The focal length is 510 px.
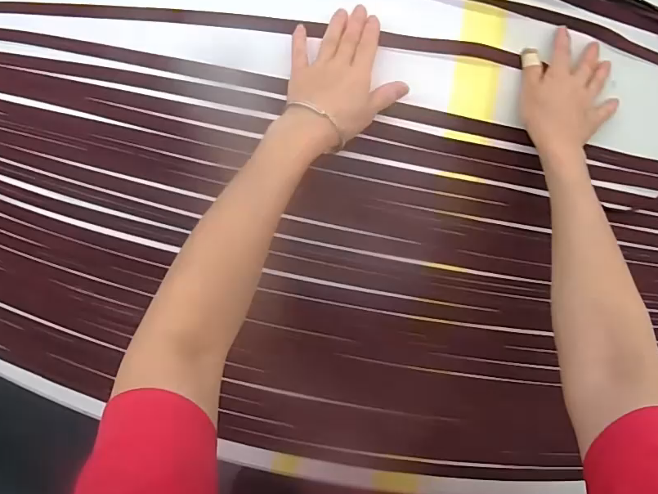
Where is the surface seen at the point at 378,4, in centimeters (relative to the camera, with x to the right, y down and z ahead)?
(4.8, -23.6, 45.1)

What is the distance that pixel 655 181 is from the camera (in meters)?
0.449

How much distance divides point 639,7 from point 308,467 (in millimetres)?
614

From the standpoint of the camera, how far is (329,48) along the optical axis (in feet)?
1.460

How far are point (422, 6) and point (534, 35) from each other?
0.121m

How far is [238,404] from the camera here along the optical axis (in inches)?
19.53

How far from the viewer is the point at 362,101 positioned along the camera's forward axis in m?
0.442

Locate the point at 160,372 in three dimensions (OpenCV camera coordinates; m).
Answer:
(-0.108, 0.084, 0.307)

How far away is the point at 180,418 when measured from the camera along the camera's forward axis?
0.277 metres

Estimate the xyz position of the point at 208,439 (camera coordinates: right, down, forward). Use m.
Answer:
(-0.074, 0.121, 0.291)

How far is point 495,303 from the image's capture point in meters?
0.463

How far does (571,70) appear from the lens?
1.401ft

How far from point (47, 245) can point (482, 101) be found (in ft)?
1.524

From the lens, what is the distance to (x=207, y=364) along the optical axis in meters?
0.330

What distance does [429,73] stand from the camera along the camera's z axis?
1.516 ft
